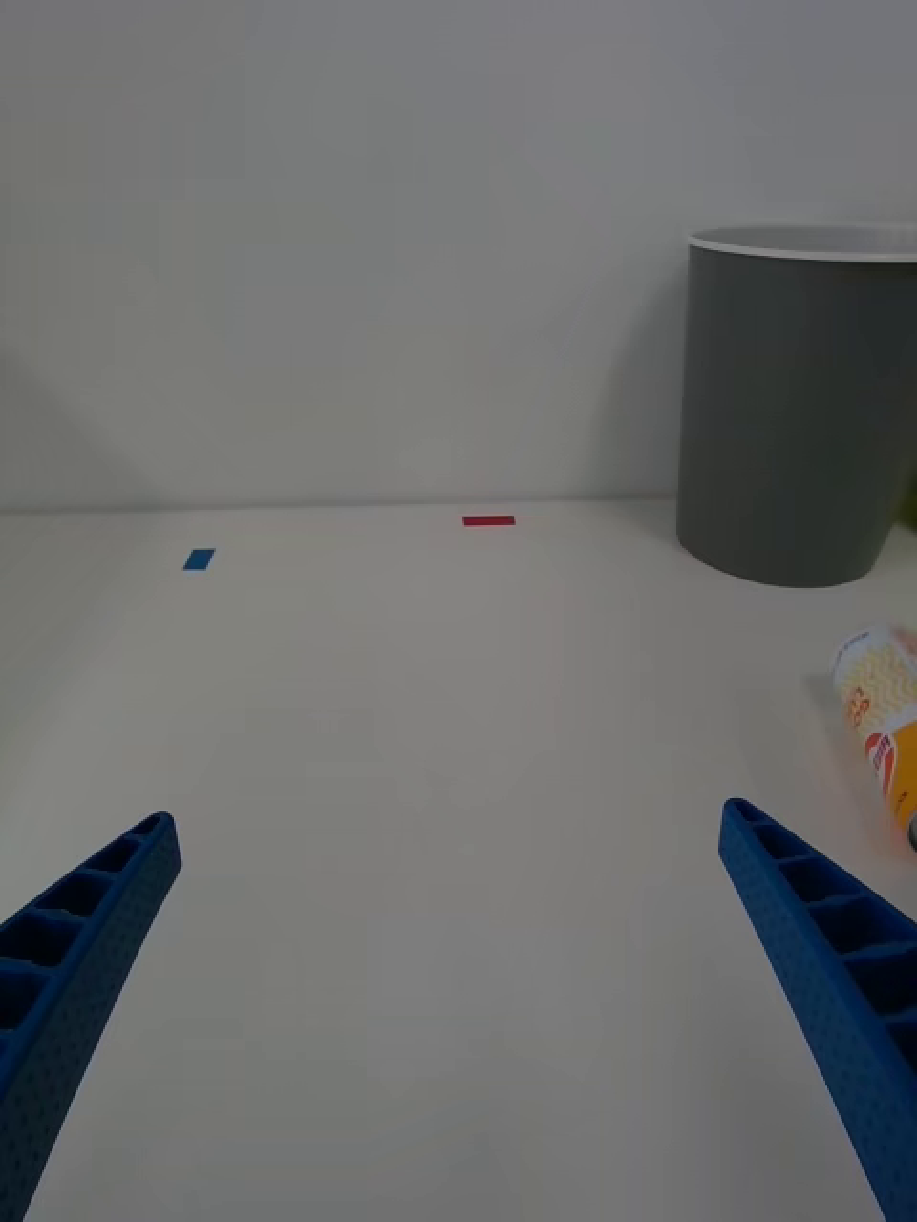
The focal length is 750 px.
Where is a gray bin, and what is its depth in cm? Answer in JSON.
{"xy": [801, 409], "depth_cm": 48.3}
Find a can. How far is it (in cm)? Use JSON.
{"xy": [877, 680], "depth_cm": 39.1}
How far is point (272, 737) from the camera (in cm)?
41.8
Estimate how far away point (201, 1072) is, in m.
0.27
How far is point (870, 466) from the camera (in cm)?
50.1
